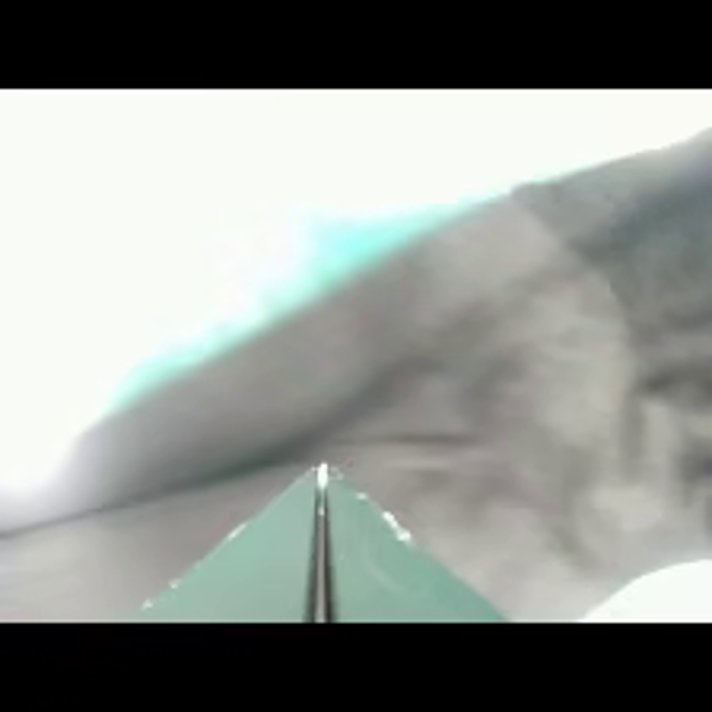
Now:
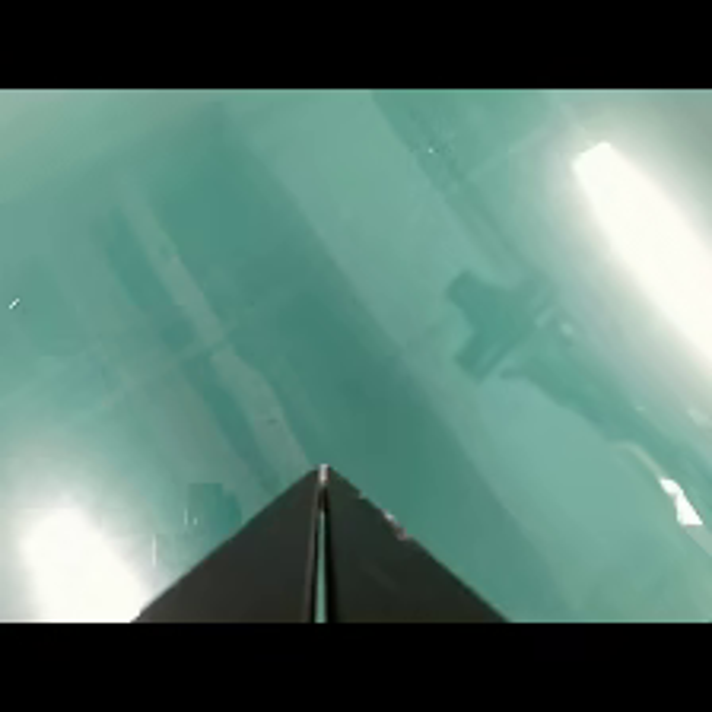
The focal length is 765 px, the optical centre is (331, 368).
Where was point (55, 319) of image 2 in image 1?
out of view
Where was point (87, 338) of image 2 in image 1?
out of view
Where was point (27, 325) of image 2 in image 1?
out of view
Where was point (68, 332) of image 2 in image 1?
out of view
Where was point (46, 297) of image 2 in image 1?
out of view
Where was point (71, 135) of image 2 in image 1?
out of view
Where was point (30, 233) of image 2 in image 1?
out of view
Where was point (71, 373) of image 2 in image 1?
out of view
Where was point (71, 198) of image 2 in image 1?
out of view
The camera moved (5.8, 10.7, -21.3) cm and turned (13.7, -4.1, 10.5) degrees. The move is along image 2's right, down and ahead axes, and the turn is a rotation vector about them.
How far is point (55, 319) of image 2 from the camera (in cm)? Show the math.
In image 1: out of view, so can't triangulate
Depth by eye ≈ 46.7 cm
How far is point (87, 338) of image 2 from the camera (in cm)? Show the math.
In image 1: out of view, so can't triangulate
Depth by eye ≈ 46.5 cm
